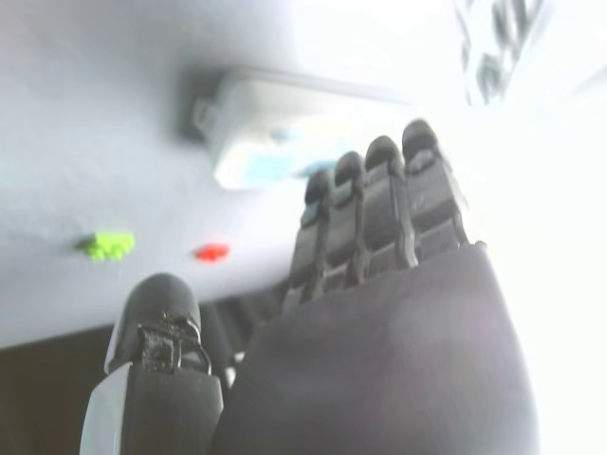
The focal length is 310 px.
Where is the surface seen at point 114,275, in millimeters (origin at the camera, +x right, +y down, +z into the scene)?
(-257, 49, 381)

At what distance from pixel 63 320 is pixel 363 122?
593 millimetres

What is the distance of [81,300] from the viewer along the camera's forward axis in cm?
42.9

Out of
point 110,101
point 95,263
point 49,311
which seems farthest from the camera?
point 49,311

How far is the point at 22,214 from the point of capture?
0.665 ft

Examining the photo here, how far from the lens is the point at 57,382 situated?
0.557 meters

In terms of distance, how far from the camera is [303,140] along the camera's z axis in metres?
0.181

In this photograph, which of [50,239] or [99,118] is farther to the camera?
[50,239]

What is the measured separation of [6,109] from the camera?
0.129 meters

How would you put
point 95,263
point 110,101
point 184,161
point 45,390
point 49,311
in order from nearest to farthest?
point 110,101
point 184,161
point 95,263
point 49,311
point 45,390

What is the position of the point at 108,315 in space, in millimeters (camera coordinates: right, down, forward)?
(-399, 149, 574)

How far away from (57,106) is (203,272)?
407mm

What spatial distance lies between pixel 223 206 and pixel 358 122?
6.64 inches

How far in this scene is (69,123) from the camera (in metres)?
0.148

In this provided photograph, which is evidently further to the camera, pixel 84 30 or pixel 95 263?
pixel 95 263

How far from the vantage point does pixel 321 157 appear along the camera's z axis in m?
0.207

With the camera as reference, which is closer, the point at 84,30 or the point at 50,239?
the point at 84,30

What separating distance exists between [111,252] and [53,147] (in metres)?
0.150

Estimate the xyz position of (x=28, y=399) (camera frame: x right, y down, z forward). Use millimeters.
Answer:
(-516, 289, 526)

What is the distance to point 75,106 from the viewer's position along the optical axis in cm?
14.1

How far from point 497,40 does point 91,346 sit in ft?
2.580

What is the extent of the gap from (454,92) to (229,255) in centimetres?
36.9

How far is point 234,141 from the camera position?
0.160m
